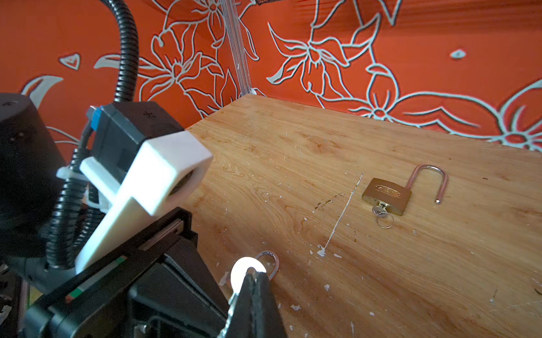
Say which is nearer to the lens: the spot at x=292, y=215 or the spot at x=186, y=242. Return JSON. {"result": "spot at x=186, y=242"}
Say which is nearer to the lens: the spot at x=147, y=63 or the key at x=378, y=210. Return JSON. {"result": "key at x=378, y=210"}
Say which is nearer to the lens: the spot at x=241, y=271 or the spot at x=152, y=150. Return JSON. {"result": "spot at x=152, y=150"}
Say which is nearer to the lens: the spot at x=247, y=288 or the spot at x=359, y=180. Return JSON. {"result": "spot at x=247, y=288"}
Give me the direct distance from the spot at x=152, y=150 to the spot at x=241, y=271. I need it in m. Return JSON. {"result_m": 0.068}
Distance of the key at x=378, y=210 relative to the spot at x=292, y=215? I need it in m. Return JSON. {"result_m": 0.130}
